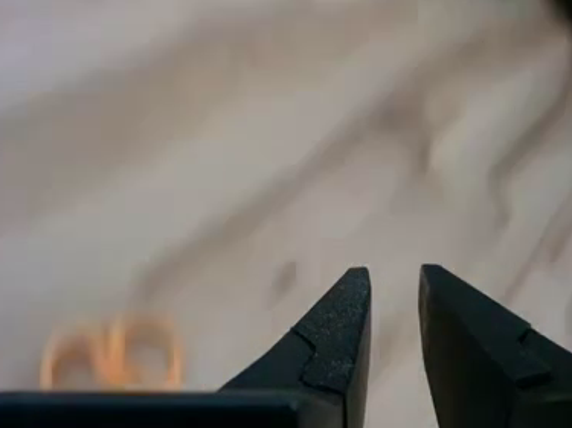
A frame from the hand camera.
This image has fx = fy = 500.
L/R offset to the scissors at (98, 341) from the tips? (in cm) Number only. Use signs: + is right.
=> -12.2
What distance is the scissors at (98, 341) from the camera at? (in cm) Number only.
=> 21.8
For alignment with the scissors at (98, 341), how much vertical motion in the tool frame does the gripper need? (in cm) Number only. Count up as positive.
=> -7.8
